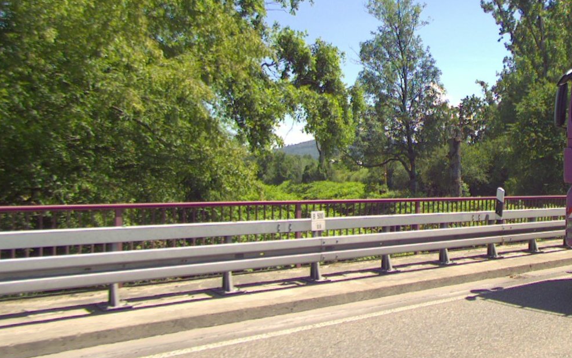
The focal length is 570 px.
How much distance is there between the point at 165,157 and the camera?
40.1 ft

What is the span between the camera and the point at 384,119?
2244 inches

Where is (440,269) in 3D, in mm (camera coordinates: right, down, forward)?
(2369, 1326, 8564)

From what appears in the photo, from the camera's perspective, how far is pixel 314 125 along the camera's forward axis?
49.3 ft

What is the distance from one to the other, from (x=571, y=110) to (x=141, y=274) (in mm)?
6233

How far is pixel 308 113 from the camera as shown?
15052mm

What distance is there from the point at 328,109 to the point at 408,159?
45.3 metres

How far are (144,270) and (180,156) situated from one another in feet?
20.5

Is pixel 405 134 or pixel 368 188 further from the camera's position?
pixel 368 188

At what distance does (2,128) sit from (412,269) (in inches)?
273

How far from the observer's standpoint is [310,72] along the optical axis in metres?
16.9

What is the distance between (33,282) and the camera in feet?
18.5

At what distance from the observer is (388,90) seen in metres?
57.8

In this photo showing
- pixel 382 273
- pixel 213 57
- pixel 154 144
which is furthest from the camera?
pixel 154 144

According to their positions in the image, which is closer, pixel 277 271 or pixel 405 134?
pixel 277 271

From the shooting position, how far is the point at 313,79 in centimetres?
1714

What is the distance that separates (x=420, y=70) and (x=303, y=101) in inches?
1800

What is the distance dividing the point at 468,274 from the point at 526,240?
4.31 meters

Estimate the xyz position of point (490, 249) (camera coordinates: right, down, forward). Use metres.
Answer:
(3.74, 1.24, 10.10)

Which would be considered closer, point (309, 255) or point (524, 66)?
point (309, 255)

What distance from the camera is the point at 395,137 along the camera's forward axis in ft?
188

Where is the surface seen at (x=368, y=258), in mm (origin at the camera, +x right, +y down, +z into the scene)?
(1386, 1273, 9486)

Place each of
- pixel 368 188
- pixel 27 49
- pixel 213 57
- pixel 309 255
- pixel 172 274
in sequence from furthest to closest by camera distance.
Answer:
pixel 368 188, pixel 213 57, pixel 27 49, pixel 309 255, pixel 172 274
